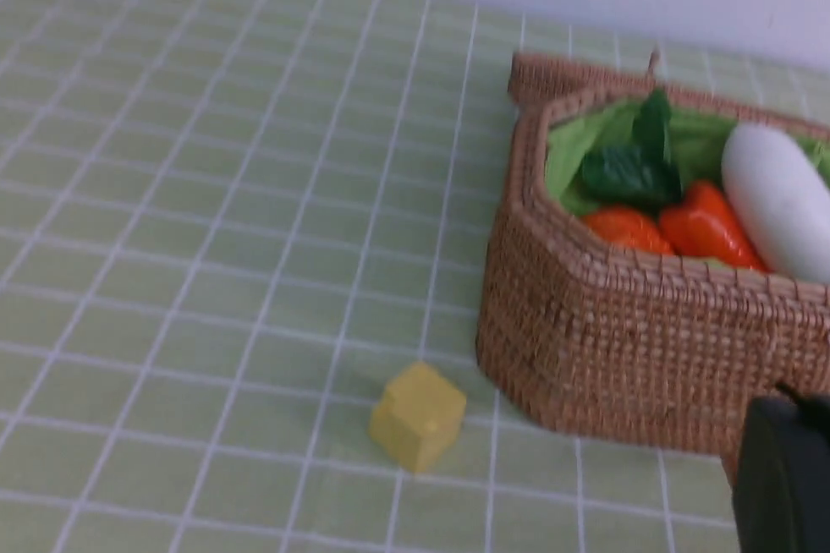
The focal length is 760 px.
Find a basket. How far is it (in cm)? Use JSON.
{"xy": [634, 342], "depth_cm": 36.9}
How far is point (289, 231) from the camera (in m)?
0.499
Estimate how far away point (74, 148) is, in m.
0.516
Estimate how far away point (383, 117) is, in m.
0.608
